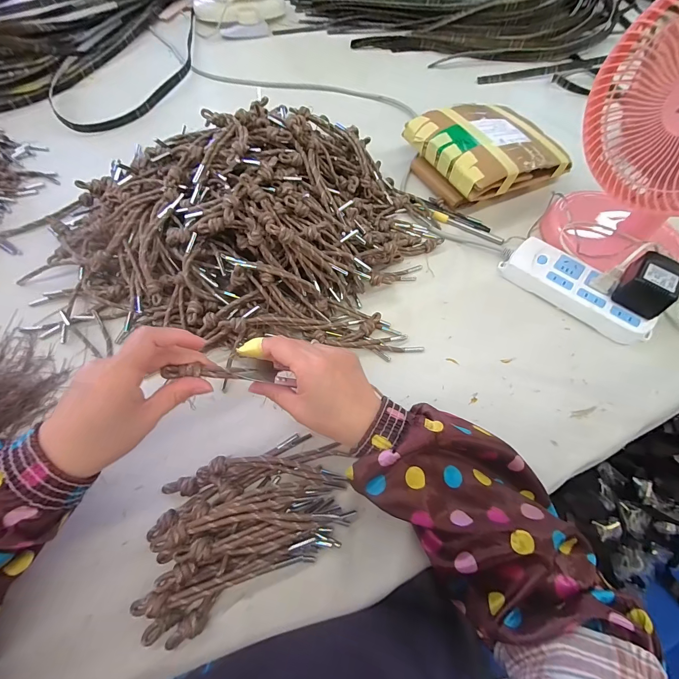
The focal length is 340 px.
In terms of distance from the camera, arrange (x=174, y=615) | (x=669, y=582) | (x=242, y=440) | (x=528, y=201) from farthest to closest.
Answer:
(x=669, y=582) > (x=528, y=201) > (x=242, y=440) > (x=174, y=615)

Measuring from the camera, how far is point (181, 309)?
1.280ft

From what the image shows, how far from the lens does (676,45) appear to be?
1.067 ft

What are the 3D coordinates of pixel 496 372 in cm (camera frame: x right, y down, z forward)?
(18.7, 3.9, 39.9)

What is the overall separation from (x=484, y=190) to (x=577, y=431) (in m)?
0.343

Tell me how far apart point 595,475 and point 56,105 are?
4.554 feet

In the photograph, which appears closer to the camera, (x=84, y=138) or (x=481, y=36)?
(x=84, y=138)

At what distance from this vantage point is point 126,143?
588 mm

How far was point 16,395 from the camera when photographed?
14.24 inches

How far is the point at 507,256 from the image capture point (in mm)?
484

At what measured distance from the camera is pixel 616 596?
24.0cm

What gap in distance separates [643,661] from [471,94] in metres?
0.928

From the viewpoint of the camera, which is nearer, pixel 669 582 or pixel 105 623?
pixel 105 623

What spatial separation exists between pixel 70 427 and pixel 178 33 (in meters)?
0.968

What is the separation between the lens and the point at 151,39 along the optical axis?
0.745 metres

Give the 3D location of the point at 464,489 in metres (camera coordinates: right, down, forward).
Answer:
(0.101, 0.120, 0.272)

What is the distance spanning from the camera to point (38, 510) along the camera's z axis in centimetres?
22.4

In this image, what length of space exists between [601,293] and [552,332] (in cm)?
7.8

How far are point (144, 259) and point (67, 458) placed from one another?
245 mm

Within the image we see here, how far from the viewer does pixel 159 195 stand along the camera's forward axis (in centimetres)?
41.3

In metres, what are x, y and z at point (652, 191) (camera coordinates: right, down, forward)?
(0.366, -0.173, 0.386)

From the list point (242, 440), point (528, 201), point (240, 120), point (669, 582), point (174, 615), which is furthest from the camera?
point (669, 582)

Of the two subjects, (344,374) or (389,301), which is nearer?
(344,374)
